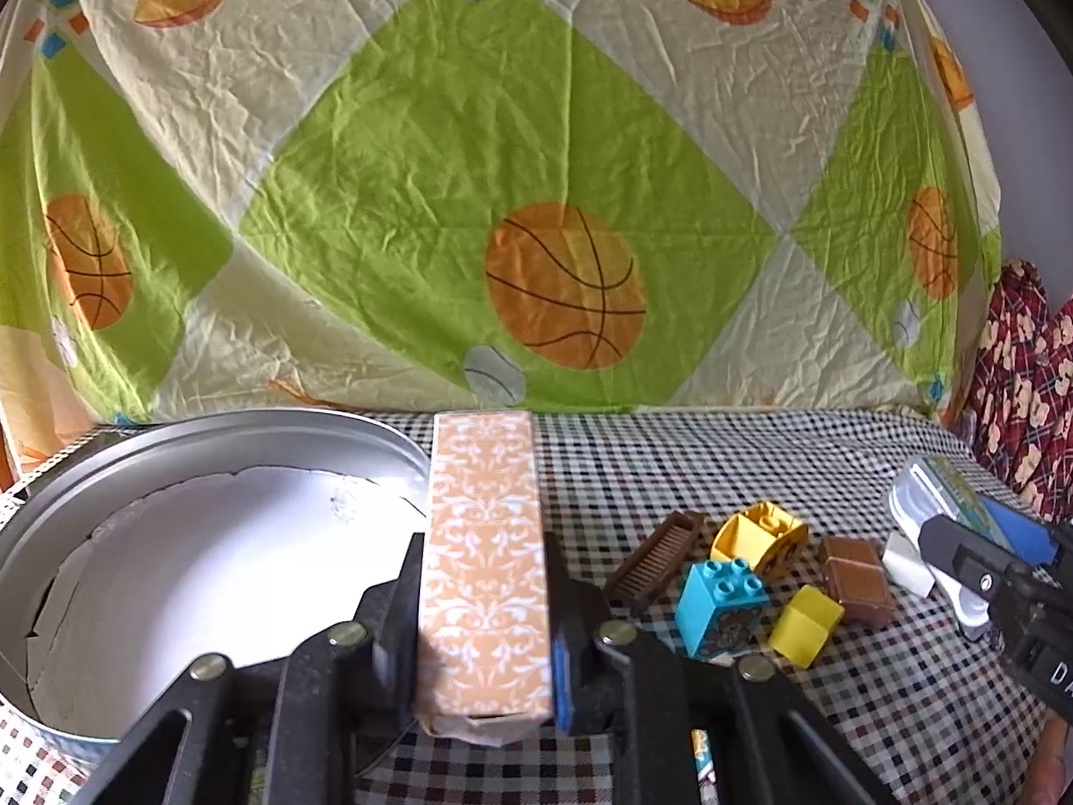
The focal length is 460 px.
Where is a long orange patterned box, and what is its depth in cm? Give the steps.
Position in the image: (485, 556)
Opposite edges: (421, 580), (547, 577)
Size in pixels = √((547 - 421)² + (580 - 577)²) = 126 px
Actual size ≈ 2.5 cm
Depth = focal length · actual size / size in pixels = 460 · 2.5 / 126 = 9.1 cm
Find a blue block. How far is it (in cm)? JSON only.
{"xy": [721, 605], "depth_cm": 17.0}
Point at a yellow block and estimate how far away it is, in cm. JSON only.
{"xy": [758, 536], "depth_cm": 21.2}
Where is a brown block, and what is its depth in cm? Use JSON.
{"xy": [856, 579], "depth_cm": 19.5}
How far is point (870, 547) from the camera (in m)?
0.22
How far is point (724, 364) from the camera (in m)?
0.45
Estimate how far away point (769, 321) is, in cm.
42.0
